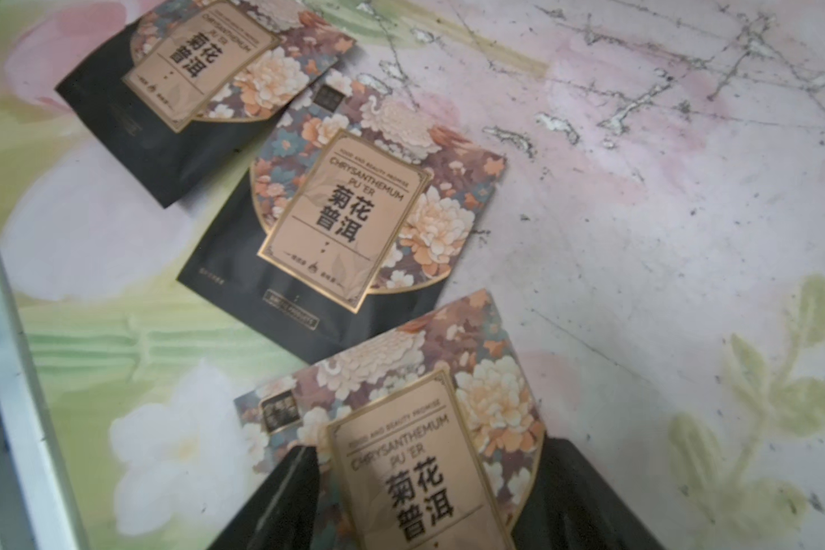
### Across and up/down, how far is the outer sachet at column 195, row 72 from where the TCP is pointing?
Left: 8.7cm, up: 7.9cm.

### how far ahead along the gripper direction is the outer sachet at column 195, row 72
Around 8.9cm.

